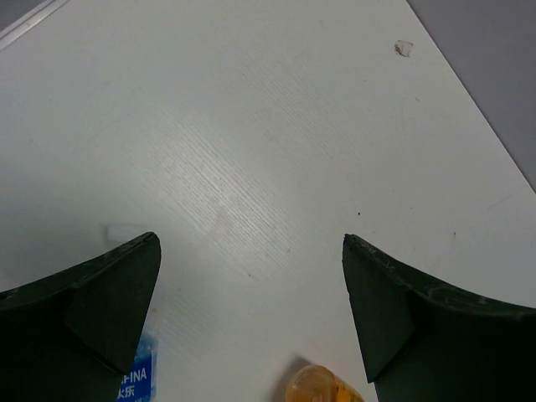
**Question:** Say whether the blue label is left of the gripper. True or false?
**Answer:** True

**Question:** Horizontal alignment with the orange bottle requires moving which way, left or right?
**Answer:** Right

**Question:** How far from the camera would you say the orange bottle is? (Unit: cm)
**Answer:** 33.3 centimetres

